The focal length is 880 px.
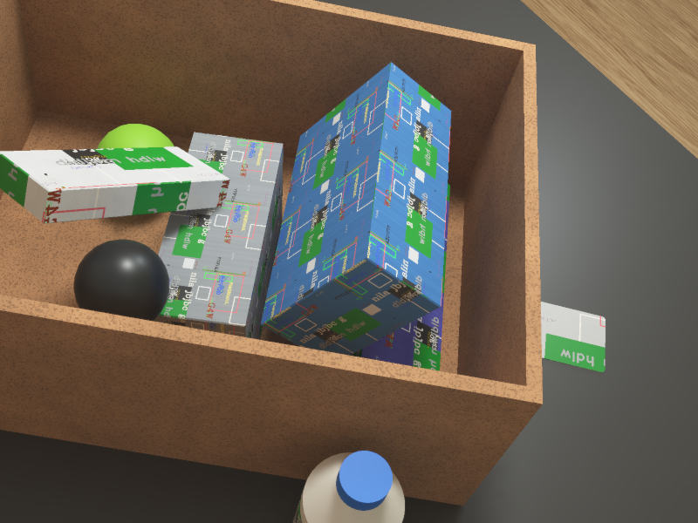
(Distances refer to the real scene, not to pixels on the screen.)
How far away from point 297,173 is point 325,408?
195 millimetres

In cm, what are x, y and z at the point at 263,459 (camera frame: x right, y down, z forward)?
(-5.8, 13.5, 60.0)

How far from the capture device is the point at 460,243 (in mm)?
758

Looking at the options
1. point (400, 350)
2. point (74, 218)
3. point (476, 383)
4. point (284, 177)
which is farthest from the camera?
point (284, 177)

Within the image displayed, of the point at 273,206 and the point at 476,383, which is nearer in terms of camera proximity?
the point at 476,383

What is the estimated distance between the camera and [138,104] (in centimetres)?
74.9

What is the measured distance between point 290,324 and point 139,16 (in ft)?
0.92

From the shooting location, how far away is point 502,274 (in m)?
0.60

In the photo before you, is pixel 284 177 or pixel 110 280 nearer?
pixel 110 280

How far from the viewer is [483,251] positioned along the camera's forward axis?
669mm

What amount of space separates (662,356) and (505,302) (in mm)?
225

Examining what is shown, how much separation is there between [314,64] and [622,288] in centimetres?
32.6

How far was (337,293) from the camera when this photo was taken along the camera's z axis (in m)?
0.53

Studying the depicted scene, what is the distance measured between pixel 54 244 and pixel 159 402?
0.21 metres

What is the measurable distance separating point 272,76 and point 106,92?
0.15 m

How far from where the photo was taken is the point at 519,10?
955 mm

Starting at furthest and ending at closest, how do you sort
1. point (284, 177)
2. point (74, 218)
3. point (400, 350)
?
1. point (284, 177)
2. point (400, 350)
3. point (74, 218)

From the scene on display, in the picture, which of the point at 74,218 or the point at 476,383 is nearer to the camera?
the point at 476,383

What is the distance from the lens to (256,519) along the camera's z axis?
0.60m

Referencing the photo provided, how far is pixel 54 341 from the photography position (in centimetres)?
49.3

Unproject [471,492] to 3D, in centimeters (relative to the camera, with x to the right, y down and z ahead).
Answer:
(8.5, 16.0, 60.7)

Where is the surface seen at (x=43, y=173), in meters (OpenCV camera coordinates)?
(-0.181, -0.053, 0.522)

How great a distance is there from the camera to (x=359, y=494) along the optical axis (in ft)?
1.58
